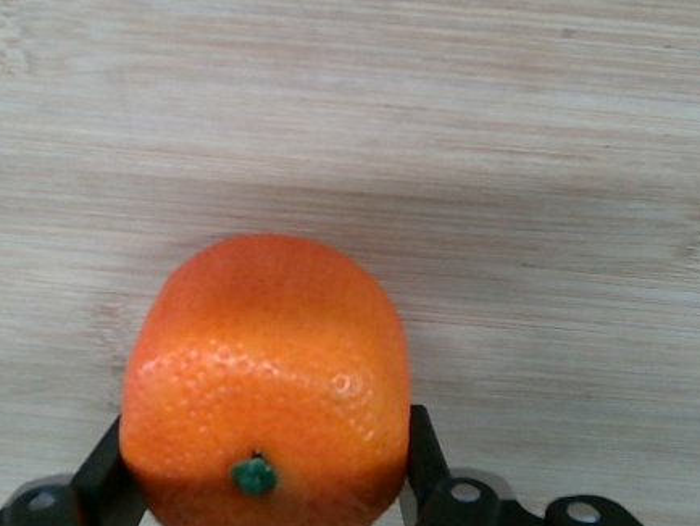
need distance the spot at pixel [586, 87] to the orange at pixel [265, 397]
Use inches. ~4.1 inches
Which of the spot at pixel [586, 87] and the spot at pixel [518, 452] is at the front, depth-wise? the spot at pixel [586, 87]
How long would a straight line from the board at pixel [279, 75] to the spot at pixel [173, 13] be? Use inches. ~1.1 inches
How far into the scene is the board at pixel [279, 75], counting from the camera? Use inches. ~5.9 inches
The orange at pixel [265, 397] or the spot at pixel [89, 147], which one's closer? the orange at pixel [265, 397]
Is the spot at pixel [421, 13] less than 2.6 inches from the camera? no
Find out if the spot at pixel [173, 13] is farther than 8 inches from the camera no
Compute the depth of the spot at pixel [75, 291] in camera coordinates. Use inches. ~6.6 inches
